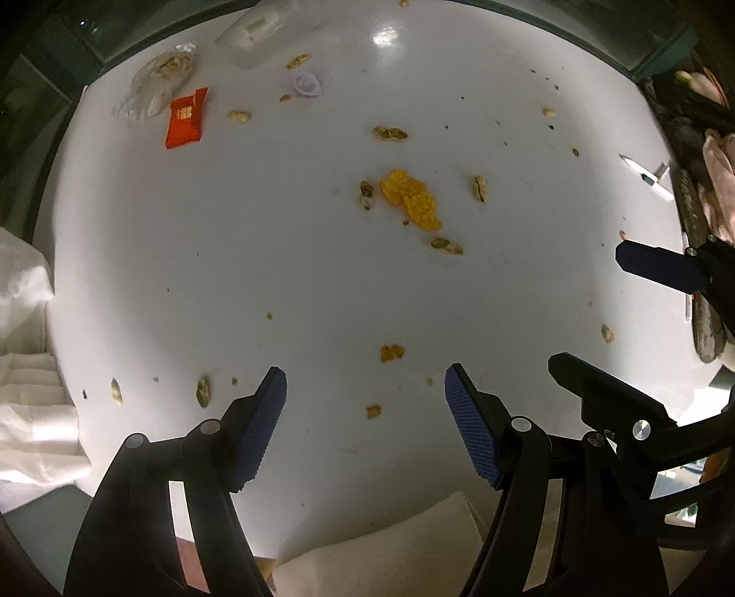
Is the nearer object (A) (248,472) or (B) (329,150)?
(A) (248,472)

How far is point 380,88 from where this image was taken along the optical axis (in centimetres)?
24.1

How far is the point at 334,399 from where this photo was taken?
8.53 inches

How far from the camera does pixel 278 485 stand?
20.8cm

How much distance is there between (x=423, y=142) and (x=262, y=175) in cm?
15.4

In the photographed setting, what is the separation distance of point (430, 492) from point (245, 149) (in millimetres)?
370

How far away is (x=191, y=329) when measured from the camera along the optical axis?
8.53 inches

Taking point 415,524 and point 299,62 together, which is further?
point 299,62

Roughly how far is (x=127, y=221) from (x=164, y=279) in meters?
0.098

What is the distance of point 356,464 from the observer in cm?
21.2

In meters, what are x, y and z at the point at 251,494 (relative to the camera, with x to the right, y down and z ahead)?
(-0.108, 0.187, 0.205)

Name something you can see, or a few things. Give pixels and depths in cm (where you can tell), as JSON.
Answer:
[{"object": "smaller yellow crumb", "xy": [392, 352], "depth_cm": 22.1}, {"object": "clear plastic container", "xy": [257, 32]}, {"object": "pen", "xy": [646, 177]}, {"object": "red wrapper", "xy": [185, 118], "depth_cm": 20.8}, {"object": "small round plastic cup", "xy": [306, 83], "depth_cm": 23.7}, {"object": "crumpled clear bag", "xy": [158, 82]}]

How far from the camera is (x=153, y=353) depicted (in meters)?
0.213

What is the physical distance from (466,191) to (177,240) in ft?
0.900

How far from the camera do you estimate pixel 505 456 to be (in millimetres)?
63

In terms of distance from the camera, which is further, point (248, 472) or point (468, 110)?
point (468, 110)

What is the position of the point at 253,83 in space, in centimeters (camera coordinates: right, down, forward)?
(-12.9, -24.9, 23.8)

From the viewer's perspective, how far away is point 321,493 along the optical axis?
0.684 feet
